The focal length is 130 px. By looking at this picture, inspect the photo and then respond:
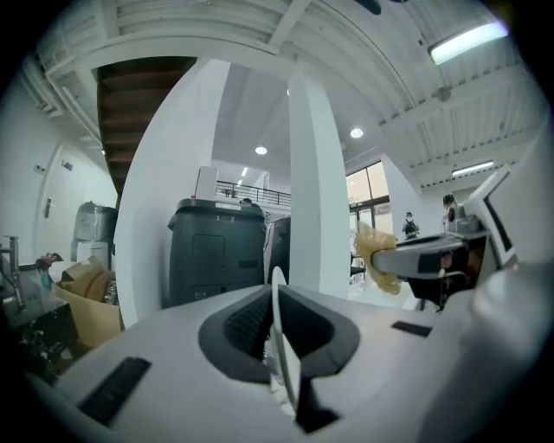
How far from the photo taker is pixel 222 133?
4210mm

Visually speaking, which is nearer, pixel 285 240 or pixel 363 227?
pixel 363 227

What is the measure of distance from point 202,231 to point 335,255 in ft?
2.035

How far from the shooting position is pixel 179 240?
21.60 inches

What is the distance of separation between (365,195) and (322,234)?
597.7cm

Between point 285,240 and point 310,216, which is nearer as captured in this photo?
point 310,216

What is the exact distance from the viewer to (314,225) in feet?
1.738

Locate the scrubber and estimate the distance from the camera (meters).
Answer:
[377,256], 0.123 meters

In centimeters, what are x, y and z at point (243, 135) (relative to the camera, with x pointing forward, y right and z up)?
(438.1, -119.8, 327.7)

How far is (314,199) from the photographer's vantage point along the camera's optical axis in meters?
0.540

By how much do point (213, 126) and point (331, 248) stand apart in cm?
274.0

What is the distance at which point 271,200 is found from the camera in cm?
613.1

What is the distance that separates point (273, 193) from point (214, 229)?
226.45 inches

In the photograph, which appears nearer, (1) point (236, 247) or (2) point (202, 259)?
(2) point (202, 259)

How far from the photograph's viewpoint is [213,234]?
0.617 meters

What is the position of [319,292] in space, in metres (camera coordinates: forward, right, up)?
(0.457, 0.174, -0.276)

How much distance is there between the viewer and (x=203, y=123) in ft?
4.093

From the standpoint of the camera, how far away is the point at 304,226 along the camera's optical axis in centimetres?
59.4
